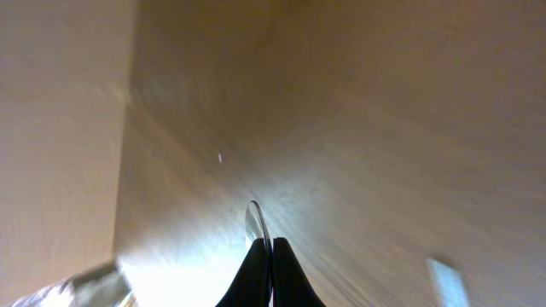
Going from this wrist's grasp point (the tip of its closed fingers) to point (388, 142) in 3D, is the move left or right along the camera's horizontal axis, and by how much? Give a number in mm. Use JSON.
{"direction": "right", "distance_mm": 76}

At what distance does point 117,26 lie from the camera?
14.66 inches

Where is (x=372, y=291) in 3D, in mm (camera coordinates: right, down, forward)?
(74, 103, 207)

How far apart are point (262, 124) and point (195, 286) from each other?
265 mm

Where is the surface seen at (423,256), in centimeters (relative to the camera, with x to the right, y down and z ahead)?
(9.7, 6.6, 17.9)

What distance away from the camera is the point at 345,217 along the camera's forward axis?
21.2 centimetres

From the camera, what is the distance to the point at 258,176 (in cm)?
26.6

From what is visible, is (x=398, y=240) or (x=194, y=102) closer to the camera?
(x=398, y=240)

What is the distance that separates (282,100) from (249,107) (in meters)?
0.041

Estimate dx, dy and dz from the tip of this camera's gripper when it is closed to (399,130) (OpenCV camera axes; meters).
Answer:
(0.081, -0.049, 0.081)

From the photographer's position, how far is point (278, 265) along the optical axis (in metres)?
0.072

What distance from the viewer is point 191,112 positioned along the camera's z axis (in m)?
0.321

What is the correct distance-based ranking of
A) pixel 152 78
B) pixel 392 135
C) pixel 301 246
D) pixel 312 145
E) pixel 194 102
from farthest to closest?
pixel 152 78 → pixel 194 102 → pixel 301 246 → pixel 312 145 → pixel 392 135

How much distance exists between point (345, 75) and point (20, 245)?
557mm

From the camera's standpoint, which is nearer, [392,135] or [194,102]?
[392,135]

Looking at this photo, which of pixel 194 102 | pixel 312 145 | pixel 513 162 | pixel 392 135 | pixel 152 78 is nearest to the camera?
pixel 513 162

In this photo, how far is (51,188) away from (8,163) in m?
0.074

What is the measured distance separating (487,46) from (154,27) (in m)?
0.344

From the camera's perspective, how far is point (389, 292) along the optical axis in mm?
198

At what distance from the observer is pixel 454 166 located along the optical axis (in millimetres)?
160

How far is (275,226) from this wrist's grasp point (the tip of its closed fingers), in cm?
17.0

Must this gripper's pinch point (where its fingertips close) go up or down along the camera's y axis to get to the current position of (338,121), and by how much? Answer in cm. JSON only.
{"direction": "up", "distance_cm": 5.8}

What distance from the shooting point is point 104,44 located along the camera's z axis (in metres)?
0.374

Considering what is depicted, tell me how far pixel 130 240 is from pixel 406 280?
494 mm

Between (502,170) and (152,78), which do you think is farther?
(152,78)

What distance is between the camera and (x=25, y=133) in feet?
1.196

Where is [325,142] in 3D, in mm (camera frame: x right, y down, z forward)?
(39, -9, 213)
